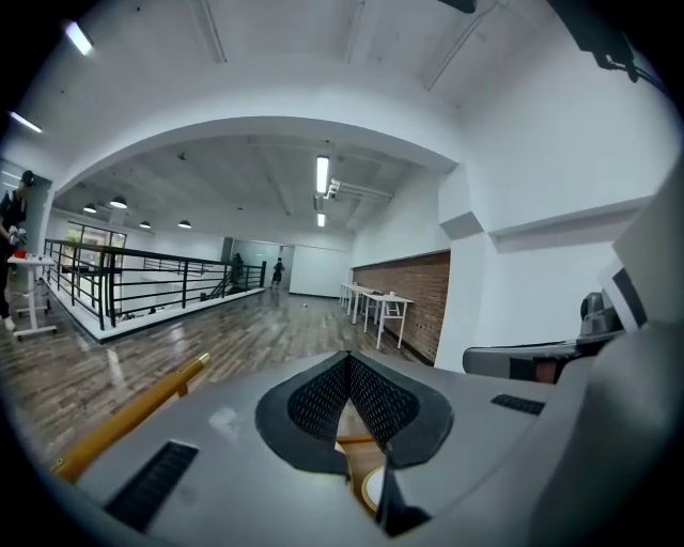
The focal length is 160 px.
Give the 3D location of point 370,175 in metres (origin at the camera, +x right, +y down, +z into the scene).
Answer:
(0.504, -2.041, 3.072)

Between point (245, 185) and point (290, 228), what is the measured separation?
80.44 inches

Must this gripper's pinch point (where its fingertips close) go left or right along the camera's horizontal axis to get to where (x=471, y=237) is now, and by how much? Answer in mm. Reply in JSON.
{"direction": "right", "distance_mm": 1078}

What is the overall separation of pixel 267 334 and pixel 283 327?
433 millimetres

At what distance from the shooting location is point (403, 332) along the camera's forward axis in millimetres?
2429

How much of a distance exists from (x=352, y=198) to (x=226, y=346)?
409.0 cm

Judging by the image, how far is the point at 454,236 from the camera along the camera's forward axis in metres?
1.370

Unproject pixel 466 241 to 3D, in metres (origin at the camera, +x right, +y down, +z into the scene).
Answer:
(1.074, -0.280, 1.244)

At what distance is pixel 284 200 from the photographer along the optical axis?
15.333 feet

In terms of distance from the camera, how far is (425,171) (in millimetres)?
2004

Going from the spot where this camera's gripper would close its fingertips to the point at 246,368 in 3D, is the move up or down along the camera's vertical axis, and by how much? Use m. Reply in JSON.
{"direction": "down", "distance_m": 0.874}

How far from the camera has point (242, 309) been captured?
129.17 inches

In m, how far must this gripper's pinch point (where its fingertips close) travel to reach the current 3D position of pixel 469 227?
1.528

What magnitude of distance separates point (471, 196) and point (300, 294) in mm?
5832

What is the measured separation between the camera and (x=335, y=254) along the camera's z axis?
6.046 m

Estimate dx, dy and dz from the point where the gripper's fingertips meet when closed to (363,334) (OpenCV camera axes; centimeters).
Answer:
(30.8, 104.8, 266.2)

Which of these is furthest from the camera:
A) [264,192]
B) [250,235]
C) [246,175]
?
[250,235]

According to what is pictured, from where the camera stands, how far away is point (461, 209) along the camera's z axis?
1.137m

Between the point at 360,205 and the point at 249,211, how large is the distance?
378.7 centimetres

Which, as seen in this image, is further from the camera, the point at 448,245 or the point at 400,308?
the point at 400,308

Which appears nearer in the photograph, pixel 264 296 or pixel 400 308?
pixel 400 308

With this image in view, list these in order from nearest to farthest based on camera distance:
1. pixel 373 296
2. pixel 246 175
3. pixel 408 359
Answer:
pixel 408 359 < pixel 373 296 < pixel 246 175

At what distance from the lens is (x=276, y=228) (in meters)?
5.281

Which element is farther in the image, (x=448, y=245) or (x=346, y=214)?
(x=346, y=214)

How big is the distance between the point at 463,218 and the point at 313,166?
3153 millimetres

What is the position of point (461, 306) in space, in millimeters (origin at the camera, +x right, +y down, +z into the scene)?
(1005, 288, 1233)

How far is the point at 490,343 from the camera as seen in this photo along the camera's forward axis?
102.1 cm
